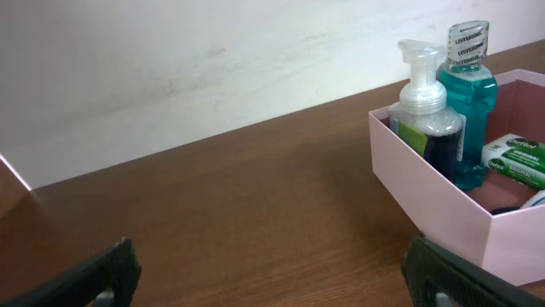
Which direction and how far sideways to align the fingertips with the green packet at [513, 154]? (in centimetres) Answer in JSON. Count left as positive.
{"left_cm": -26.6}
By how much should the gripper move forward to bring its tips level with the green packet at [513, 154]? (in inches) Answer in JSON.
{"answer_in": 7.9}
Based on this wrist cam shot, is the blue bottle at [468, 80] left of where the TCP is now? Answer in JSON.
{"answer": false}
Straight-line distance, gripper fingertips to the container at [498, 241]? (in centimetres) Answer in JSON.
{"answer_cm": 18.0}
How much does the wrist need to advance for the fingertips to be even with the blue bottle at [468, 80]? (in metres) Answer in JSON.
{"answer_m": 0.188}
